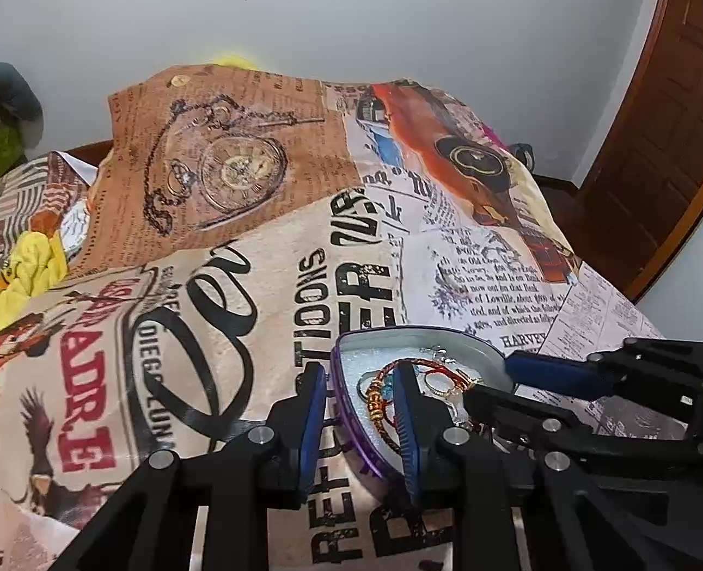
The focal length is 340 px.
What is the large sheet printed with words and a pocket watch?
It looks like a fabric cover or bedspread with a vintage print.
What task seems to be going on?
The gripper seems to be handling jewelry in a small open container.
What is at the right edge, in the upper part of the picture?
A brown wooden door
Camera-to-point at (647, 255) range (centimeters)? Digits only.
128.7
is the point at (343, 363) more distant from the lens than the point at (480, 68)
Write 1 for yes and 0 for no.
0
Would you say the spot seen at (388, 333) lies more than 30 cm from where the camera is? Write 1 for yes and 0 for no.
0
